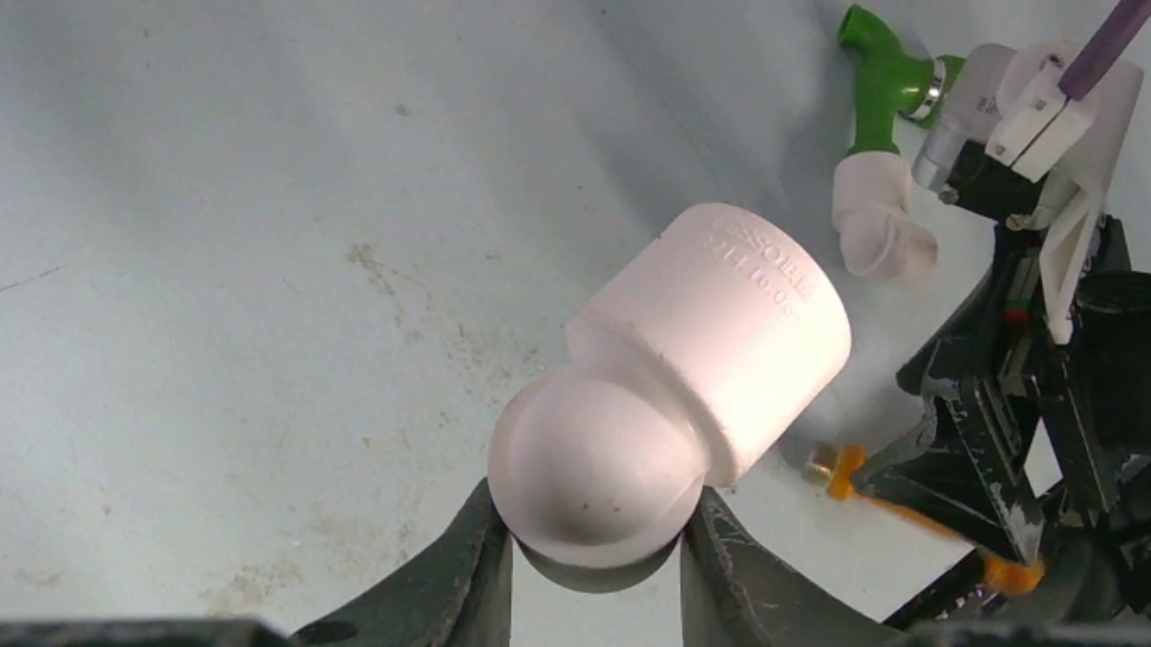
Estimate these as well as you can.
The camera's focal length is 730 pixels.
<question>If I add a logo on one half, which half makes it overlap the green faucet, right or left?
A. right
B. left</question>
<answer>A. right</answer>
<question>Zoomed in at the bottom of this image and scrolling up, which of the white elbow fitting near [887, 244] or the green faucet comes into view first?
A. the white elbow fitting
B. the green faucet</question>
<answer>A. the white elbow fitting</answer>
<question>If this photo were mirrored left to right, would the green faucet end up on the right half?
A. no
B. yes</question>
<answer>A. no</answer>
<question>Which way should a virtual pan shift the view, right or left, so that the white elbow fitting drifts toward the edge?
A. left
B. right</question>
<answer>A. left</answer>
